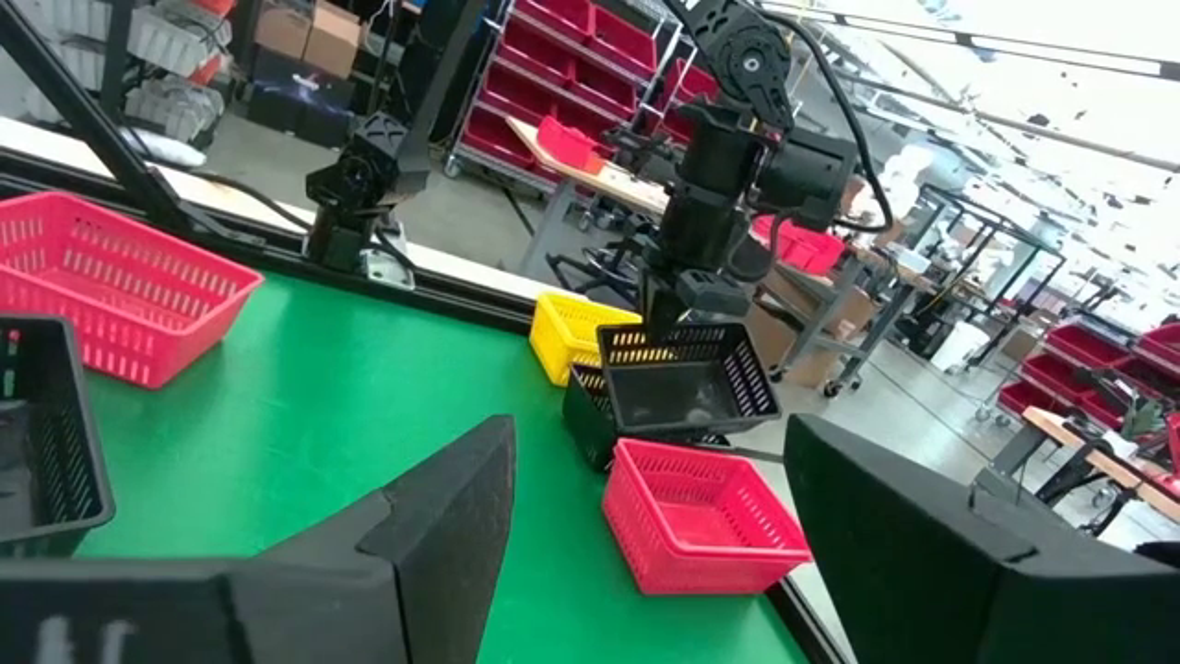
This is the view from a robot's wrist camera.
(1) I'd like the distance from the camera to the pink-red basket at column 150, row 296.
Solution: 17.1 inches
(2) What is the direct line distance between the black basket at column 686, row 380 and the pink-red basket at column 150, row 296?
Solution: 17.5 inches
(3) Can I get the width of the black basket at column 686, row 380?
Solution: 4.2 inches
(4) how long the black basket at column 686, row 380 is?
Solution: 5.9 inches
